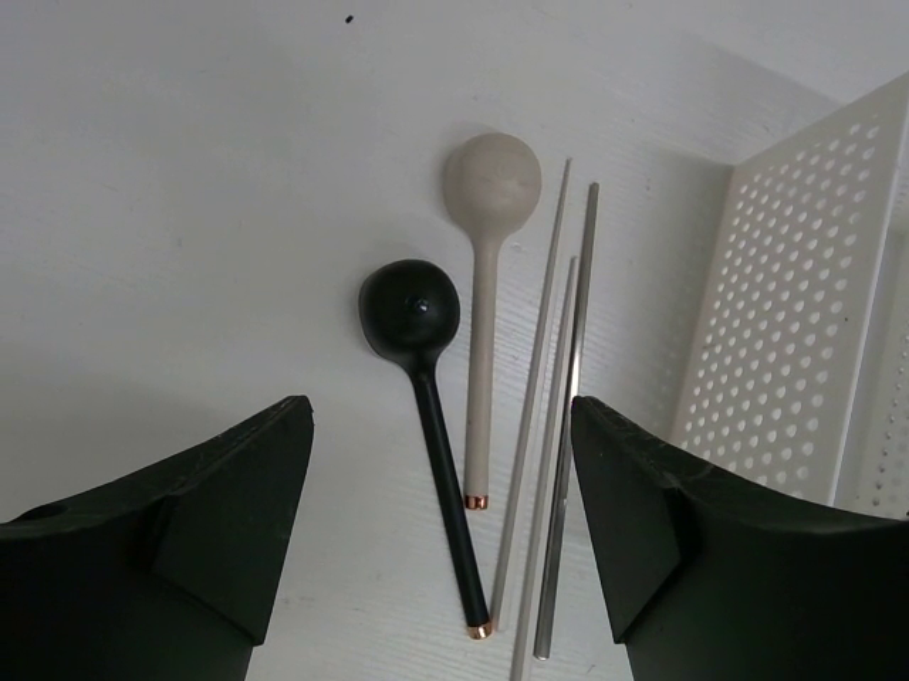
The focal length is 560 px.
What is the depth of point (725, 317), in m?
0.271
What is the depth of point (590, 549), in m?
0.272
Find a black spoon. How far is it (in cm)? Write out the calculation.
Location: (408, 301)
Endpoints: (397, 263), (490, 633)
Span in the image = √((490 − 397)² + (633 − 263)²) = 382 px
Actual span ≈ 17.4 cm
Depth = focal length × actual span ÷ span in the image = 560 × 17.4 ÷ 382 = 25.5 cm
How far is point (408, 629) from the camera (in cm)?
25.2
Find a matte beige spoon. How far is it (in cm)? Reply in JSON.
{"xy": [493, 178], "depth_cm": 25.0}
